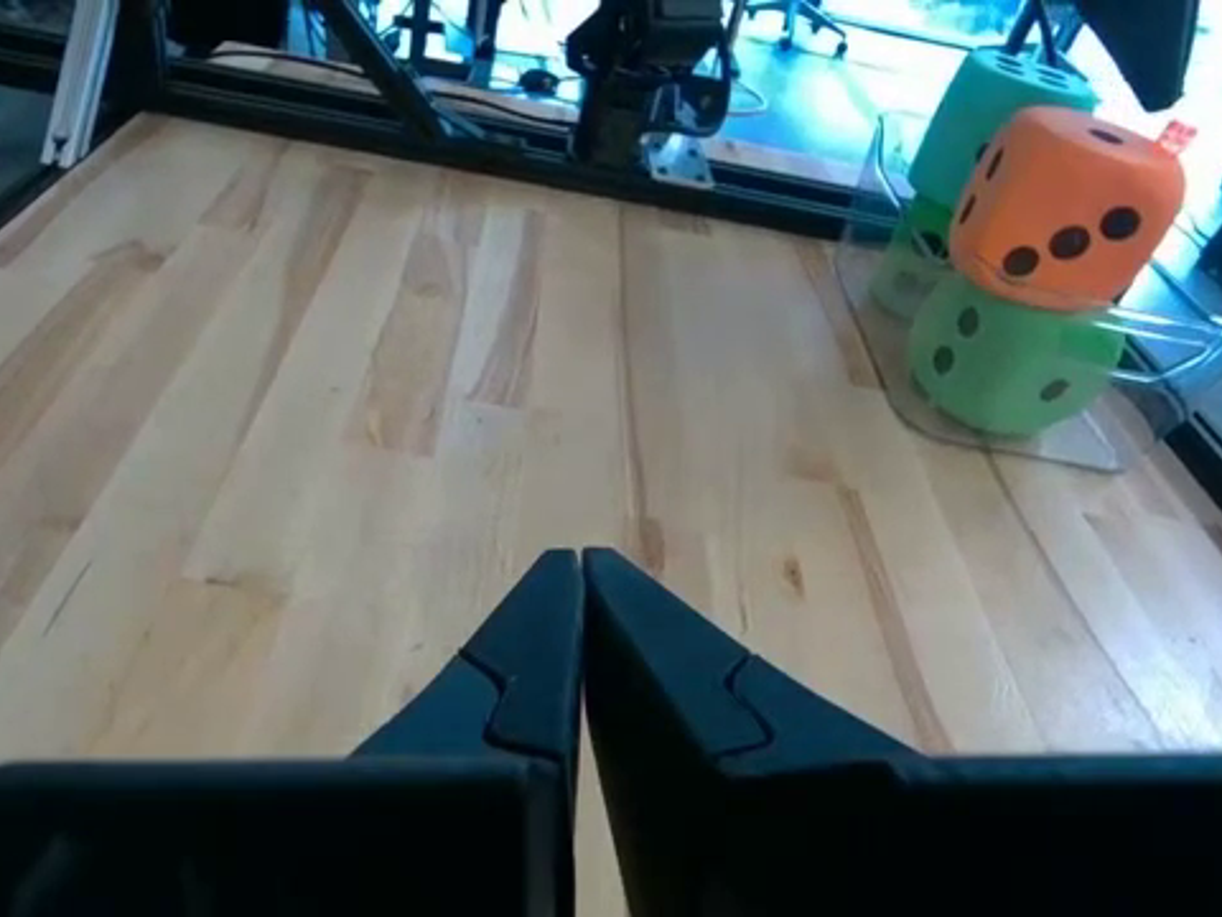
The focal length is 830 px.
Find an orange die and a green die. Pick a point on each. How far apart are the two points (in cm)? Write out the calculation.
Orange die: pixel (1073, 192), depth ≈ 40.6 cm
Green die: pixel (1011, 360), depth ≈ 45.8 cm
Gap in the image plane ≈ 7.7 cm
Depth gap = 45.8 − 40.6 = 5.2 cm
Straight-line distance = √(gap in the image plane² + depth gap²) = √(7.7² + 5.2²) = 9.3 cm
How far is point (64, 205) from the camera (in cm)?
50.9
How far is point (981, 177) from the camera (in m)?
0.448
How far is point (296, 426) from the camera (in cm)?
39.7
